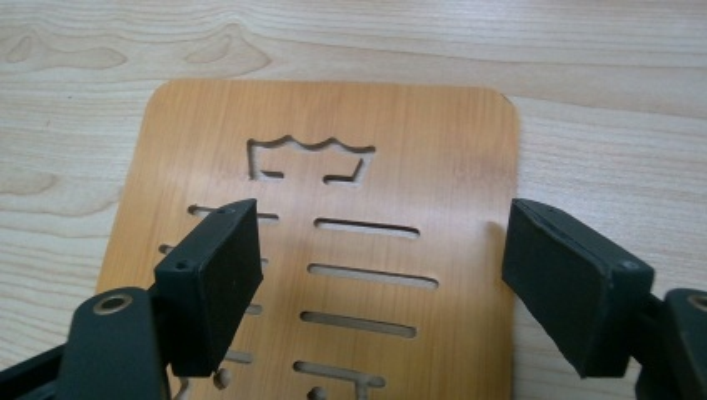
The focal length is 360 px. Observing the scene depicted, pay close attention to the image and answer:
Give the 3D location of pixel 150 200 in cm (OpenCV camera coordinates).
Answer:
(-7.6, 0.0, 13.7)

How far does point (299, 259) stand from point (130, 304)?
0.06 m

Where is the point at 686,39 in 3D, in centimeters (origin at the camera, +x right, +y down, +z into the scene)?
(11.1, -5.4, 12.0)

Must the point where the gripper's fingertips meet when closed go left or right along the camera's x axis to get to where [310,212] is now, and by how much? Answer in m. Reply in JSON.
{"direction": "left", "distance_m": 0.023}

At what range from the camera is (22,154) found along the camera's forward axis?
0.502 ft

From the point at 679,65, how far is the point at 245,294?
0.15 meters

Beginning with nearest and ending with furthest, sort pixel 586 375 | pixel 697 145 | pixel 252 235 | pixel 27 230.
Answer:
pixel 586 375 < pixel 252 235 < pixel 697 145 < pixel 27 230

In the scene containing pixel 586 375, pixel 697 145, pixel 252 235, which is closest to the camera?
pixel 586 375

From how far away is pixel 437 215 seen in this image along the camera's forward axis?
0.12 m

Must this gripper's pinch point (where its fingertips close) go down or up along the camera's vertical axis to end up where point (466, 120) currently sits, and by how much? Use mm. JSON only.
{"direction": "up", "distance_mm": 36}

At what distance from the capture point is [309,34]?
14.4cm

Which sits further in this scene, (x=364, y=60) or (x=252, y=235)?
(x=364, y=60)

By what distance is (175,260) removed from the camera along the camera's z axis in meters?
0.07

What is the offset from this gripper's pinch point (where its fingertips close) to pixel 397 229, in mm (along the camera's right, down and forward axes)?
(6, 1, 7)

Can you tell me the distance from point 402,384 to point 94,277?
4.61 inches

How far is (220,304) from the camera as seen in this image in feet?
0.24

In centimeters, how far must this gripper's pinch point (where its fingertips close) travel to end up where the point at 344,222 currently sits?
1.5

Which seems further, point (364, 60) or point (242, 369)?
point (364, 60)

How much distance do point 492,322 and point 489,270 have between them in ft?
0.05

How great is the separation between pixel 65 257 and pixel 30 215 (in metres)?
0.03

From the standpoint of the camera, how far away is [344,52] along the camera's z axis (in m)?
0.14

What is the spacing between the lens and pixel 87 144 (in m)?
0.15

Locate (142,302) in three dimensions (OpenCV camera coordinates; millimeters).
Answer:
(-36, 18, 62)

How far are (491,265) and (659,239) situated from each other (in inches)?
1.99

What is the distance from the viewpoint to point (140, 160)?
0.466ft

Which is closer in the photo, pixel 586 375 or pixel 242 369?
pixel 586 375

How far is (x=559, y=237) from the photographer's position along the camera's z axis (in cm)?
7.3
